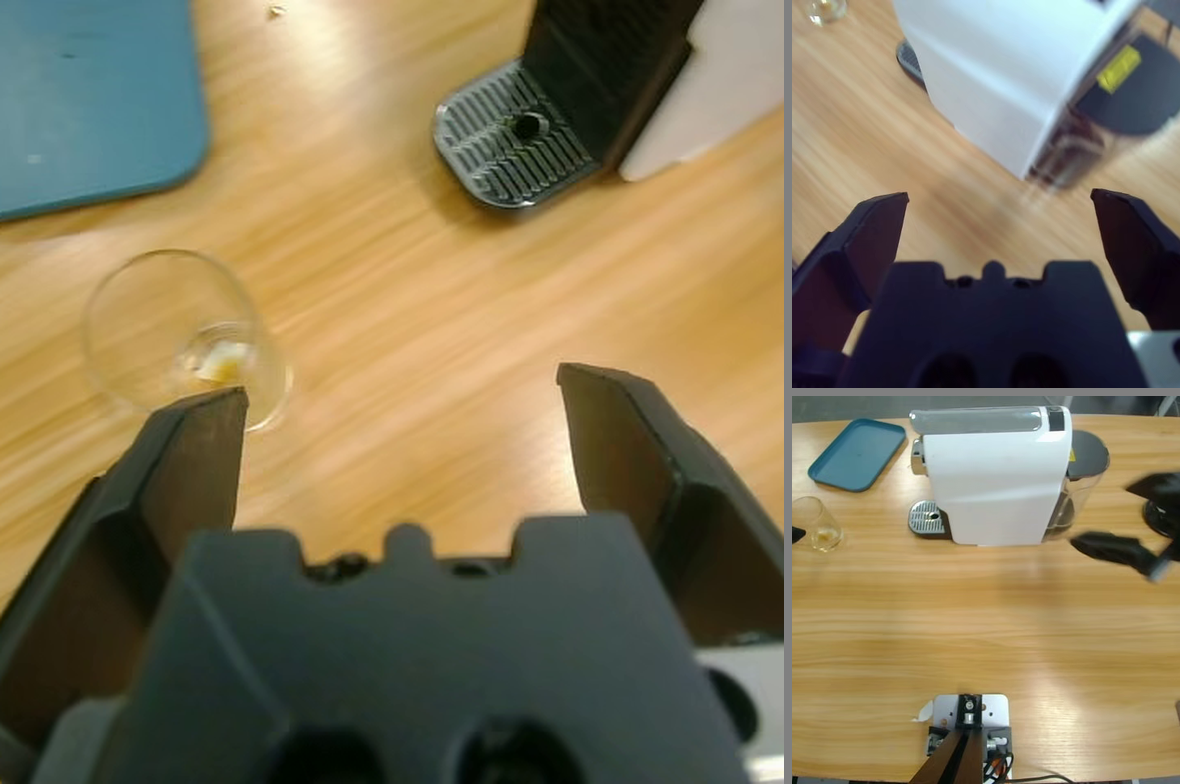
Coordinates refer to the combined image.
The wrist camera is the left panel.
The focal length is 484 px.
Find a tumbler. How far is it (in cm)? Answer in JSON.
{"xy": [185, 340], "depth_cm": 28.5}
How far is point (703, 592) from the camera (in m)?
0.079
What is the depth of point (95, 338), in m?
0.202
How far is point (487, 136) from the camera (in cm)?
28.3
